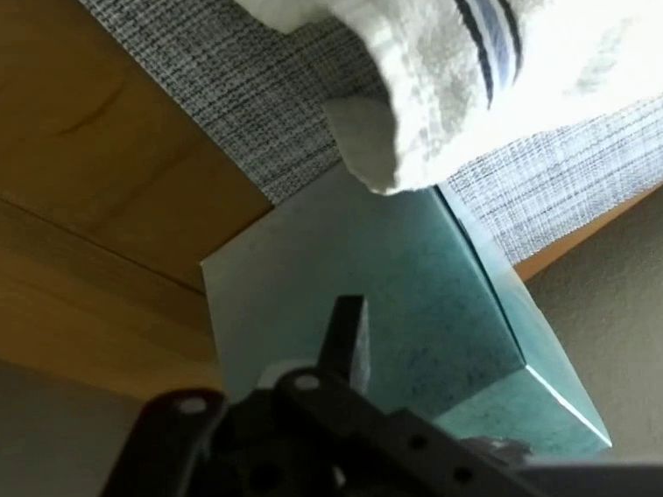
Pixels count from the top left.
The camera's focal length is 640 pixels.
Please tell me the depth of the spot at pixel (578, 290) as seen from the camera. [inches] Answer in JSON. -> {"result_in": 18.0}
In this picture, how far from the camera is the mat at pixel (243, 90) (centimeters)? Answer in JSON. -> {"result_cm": 24.6}
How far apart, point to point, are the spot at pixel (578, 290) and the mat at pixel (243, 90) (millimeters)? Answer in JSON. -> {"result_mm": 316}
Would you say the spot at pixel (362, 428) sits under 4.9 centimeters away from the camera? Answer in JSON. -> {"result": false}
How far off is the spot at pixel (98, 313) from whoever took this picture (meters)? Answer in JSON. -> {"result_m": 0.313}
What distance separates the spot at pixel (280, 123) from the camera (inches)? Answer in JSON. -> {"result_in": 10.3}
